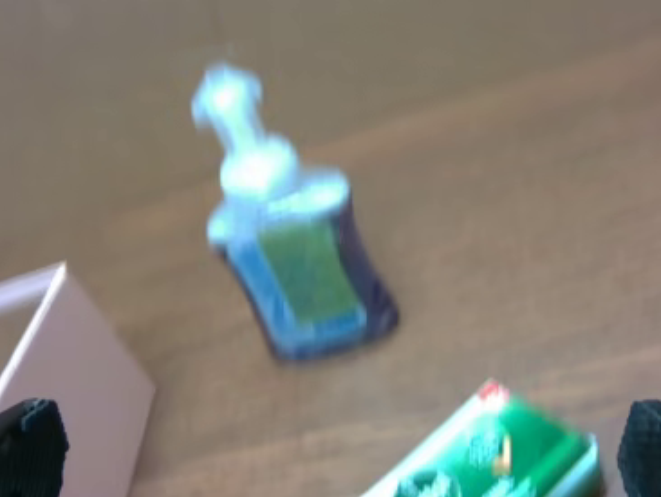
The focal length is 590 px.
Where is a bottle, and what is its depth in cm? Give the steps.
Position in the image: (280, 225)
Endpoints: (209, 235), (347, 182)
Apparent size = √((347 − 209)² + (235 − 182)²) = 148 px
Actual size ≈ 7.9 cm
Depth = focal length × actual size ÷ apparent size = 590 × 7.9 ÷ 148 = 31.5 cm
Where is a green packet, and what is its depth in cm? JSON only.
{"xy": [493, 485], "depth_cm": 22.0}
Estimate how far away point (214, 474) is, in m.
0.30
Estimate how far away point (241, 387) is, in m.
0.35
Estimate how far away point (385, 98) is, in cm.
59.4
